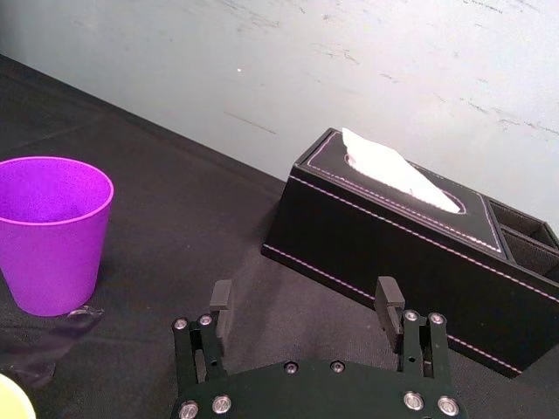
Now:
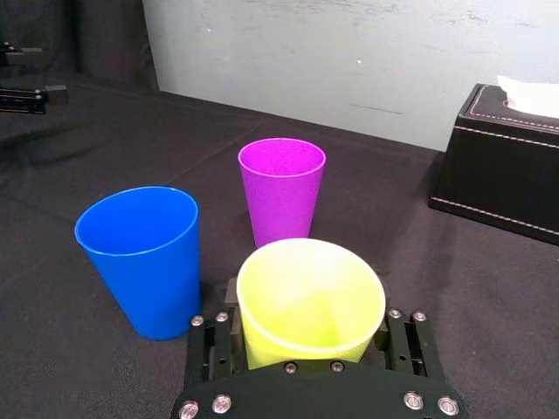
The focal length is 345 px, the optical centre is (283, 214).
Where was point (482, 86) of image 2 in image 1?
[333, 132]
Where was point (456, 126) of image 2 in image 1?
[291, 175]
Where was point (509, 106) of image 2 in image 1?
[349, 161]
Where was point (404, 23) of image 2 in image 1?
[287, 43]
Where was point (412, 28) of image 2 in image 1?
[293, 50]
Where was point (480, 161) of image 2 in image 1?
[311, 217]
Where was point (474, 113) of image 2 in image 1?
[311, 164]
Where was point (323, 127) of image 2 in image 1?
[177, 136]
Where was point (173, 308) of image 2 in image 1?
out of view
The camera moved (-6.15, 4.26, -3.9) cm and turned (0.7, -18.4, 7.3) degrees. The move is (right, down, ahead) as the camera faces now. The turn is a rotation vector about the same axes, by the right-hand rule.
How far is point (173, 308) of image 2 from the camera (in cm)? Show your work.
In image 1: out of view, so can't triangulate
Depth ~ 19.7 cm
